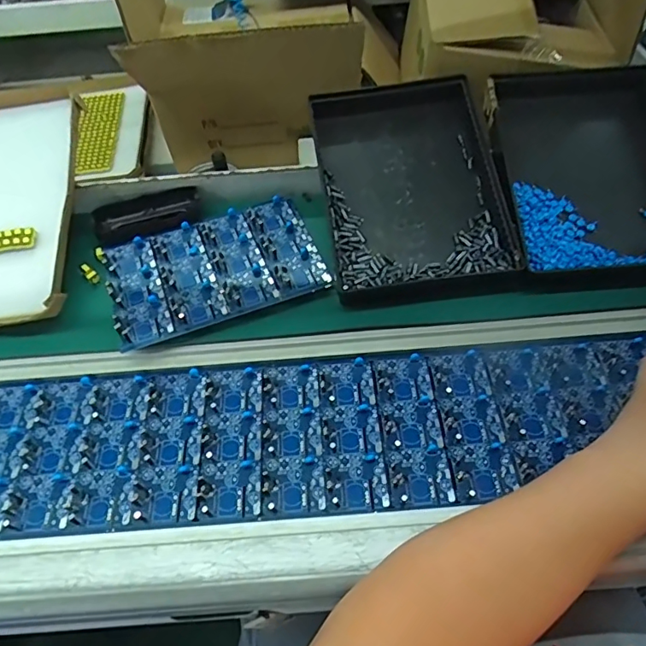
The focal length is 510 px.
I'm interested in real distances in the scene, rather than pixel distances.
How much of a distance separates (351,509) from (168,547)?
0.133 m

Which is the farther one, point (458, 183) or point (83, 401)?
point (458, 183)

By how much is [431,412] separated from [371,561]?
0.131 metres

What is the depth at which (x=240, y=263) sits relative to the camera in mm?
492

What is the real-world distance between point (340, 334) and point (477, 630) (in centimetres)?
25.3

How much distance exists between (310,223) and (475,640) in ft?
1.308

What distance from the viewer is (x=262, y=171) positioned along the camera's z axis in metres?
0.539

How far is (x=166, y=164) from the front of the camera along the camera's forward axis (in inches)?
31.03

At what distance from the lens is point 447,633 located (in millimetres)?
281

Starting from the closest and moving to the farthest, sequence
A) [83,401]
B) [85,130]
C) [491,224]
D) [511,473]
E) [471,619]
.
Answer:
[471,619], [511,473], [83,401], [491,224], [85,130]

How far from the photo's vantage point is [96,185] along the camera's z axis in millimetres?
537

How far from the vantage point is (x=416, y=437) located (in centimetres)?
41.1

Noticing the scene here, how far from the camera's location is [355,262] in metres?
0.486

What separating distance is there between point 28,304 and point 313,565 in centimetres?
35.0

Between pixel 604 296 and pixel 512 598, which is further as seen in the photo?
pixel 604 296

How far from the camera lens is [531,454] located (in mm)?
397

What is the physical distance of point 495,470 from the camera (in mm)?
392

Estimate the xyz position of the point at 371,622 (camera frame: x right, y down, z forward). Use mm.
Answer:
(27, 167, 282)

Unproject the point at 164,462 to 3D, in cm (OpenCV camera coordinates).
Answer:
(-12.7, 11.2, 40.7)

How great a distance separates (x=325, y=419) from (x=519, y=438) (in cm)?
15.7

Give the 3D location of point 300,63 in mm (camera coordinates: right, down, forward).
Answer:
(-27, -315, 614)

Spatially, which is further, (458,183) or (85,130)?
(85,130)

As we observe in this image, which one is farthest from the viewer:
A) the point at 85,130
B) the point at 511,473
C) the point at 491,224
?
the point at 85,130
